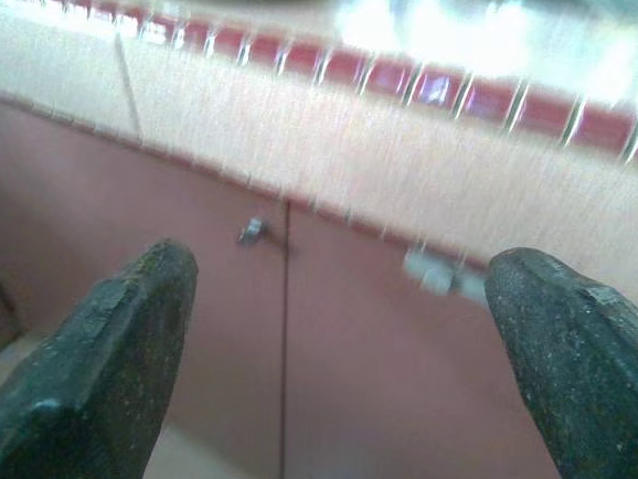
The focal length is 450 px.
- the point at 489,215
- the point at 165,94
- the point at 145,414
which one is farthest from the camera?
the point at 165,94

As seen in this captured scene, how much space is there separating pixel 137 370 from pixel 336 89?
0.158 metres

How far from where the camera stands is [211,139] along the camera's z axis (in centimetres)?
25.4

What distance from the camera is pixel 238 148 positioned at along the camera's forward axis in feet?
0.811

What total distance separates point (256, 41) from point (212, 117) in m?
0.051

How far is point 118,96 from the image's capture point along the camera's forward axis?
270mm

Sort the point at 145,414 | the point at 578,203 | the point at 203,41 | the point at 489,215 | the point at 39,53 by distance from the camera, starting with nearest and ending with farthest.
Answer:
the point at 145,414 → the point at 578,203 → the point at 489,215 → the point at 203,41 → the point at 39,53

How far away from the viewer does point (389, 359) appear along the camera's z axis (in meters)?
0.379

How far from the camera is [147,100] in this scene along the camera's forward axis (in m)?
0.260

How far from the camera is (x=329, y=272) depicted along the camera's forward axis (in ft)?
1.128

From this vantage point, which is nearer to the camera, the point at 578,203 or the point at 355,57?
the point at 578,203

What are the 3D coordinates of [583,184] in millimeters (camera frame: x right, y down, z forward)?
(100, -21, 166)

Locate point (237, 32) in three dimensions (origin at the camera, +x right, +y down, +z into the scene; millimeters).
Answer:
(-40, -103, 217)

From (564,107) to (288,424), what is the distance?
50.7cm

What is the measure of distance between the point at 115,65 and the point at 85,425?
0.253 meters

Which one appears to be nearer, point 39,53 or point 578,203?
point 578,203

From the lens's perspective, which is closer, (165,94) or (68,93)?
(165,94)

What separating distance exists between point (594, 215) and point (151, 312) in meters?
0.168

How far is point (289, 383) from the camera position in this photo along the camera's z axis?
492 millimetres

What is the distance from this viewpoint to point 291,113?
0.704ft

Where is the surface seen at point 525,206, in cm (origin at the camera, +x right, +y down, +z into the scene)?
(8.6, -1.4, 18.3)

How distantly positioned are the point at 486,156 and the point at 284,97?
3.83 inches

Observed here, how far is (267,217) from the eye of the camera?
0.340m
